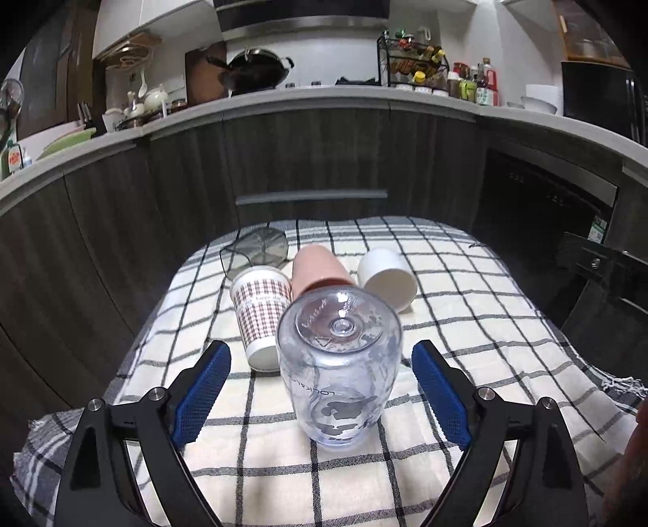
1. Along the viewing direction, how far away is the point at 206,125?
28.7 inches
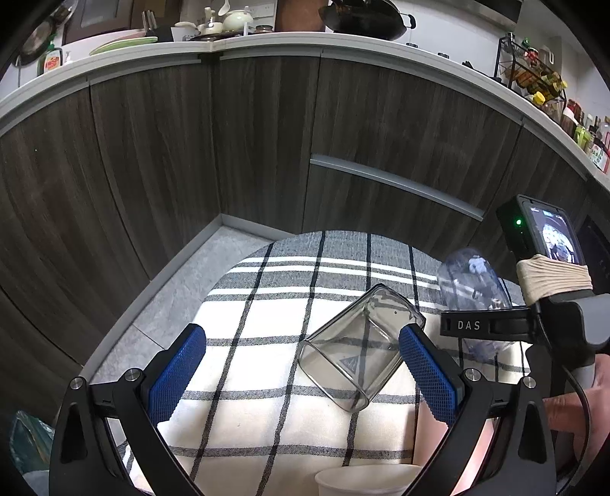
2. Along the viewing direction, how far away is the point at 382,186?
26.1 inches
